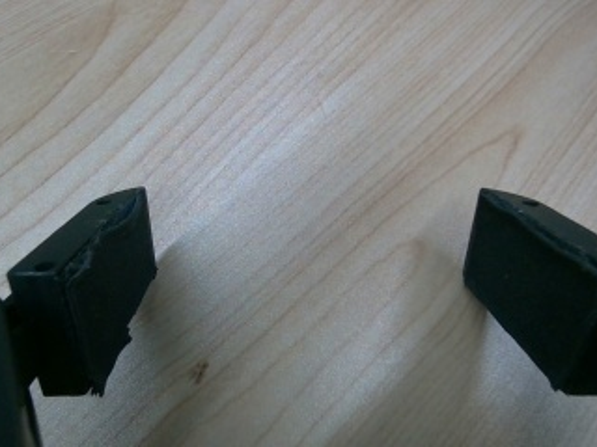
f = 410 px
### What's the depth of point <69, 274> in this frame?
The depth is 6.2 centimeters.

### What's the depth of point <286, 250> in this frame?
The depth is 10.8 centimeters.

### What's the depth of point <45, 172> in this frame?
The depth is 11.4 centimeters.

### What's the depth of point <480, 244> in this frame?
The depth is 9.3 centimeters.

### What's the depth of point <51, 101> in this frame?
The depth is 12.4 centimeters.

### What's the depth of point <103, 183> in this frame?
The depth is 11.3 centimeters.

